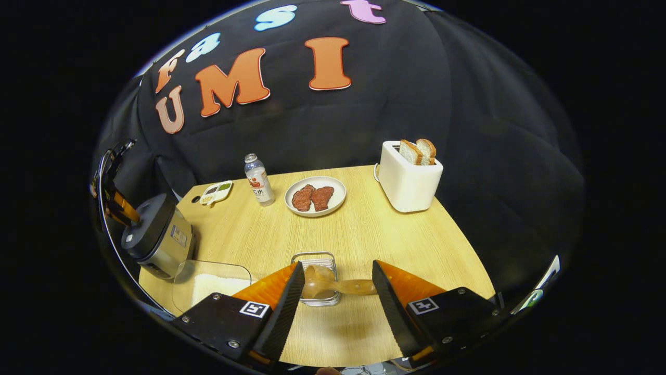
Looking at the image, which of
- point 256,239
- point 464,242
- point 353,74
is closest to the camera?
point 464,242

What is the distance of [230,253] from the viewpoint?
0.366 metres

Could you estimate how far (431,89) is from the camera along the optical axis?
498 mm

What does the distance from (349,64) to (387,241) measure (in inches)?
27.25

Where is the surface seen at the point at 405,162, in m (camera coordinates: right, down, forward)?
(0.168, -0.076, 0.370)

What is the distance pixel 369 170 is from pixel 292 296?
24.82 inches

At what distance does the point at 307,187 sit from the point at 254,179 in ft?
0.624

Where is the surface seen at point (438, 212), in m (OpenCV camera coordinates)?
(0.304, 0.075, 0.420)

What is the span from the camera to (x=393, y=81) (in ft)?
1.651

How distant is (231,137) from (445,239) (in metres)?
0.911

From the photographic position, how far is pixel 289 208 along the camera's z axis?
0.522 meters

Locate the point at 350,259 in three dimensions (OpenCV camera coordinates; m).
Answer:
(0.035, 0.174, 0.340)

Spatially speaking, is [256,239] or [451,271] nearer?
[451,271]

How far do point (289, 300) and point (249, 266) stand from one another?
0.333 m

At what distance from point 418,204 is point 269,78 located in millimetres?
727

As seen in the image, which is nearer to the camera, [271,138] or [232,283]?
[232,283]

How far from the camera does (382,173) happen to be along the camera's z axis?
0.533 metres

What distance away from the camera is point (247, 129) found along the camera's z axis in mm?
620

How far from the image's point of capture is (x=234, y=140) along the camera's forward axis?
64.4cm

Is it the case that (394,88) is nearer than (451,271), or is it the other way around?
(451,271)

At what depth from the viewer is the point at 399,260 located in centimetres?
31.8

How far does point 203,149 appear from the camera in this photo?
2.104ft

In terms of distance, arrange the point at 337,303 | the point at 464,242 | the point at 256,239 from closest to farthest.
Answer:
the point at 337,303, the point at 464,242, the point at 256,239
